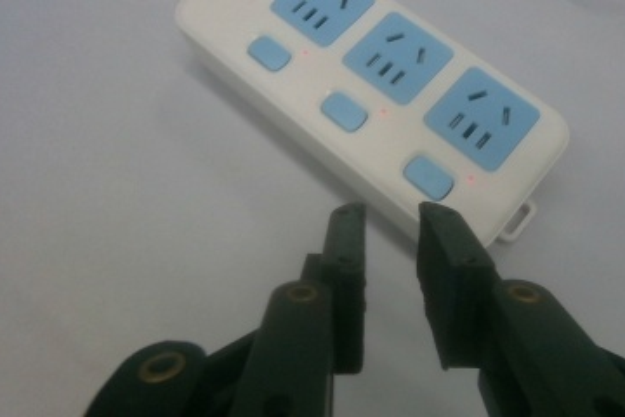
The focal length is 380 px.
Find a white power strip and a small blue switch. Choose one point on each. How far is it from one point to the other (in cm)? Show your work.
White power strip: at (422, 125), depth ≈ 14.4 cm
Small blue switch: at (427, 176), depth ≈ 13.8 cm
Gap in the image plane ≈ 2.0 cm
Depth gap = 14.4 − 13.8 = 0.6 cm
Total distance = √(gap in the image plane² + depth gap²) = √(2.0² + 0.6²) = 2.1 cm
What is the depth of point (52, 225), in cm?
16.6
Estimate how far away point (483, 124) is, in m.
0.143
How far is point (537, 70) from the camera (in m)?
0.184
